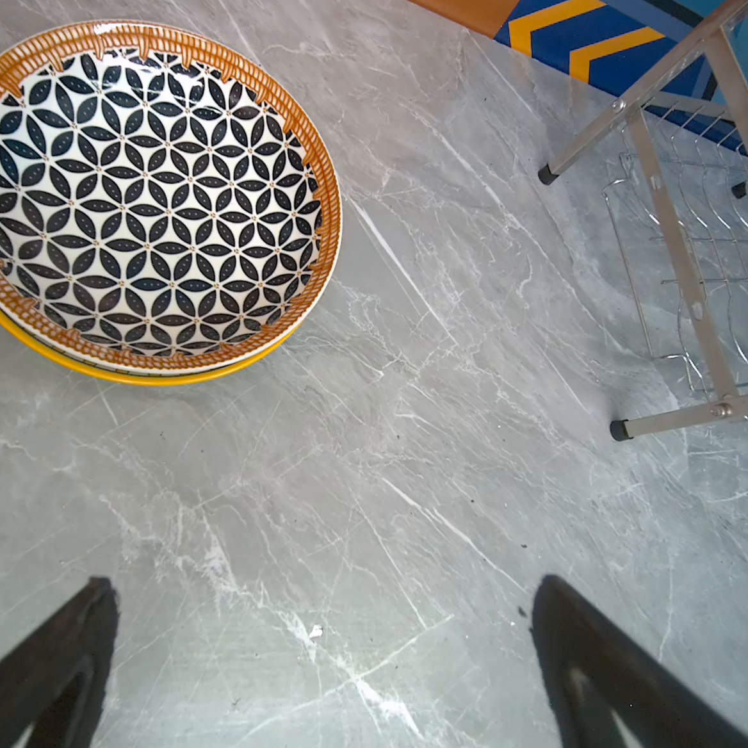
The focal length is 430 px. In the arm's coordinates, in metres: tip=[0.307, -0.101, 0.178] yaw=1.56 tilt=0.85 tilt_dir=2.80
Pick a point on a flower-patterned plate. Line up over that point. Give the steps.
Flower-patterned plate: pixel (140, 189)
Going straight down, the gripper lands at: (230, 545)
Offset right in the picture: about -0.070 m
Offset up in the picture: about 0.193 m
Picture right, in the arm's axes = (cos(yaw), sin(yaw)) = (cos(1.56), sin(1.56)) = (0.011, 1.000)
Picture up, in the arm's axes = (-sin(yaw), cos(yaw)) = (-1.000, 0.011)
Move = offset right * picture right + offset up * picture up = -0.070 * (0.011, 1.000) + 0.193 * (-1.000, 0.011) = (-0.194, -0.068) m
Target = tip + move = (0.307, -0.101) + (-0.194, -0.068) = (0.113, -0.169) m
Length of the move = sqrt((-0.194)^2 + (-0.068)^2) = 0.206 m
Lined up before moving (within 0.02 m)? 0.206 >= 0.02, so no
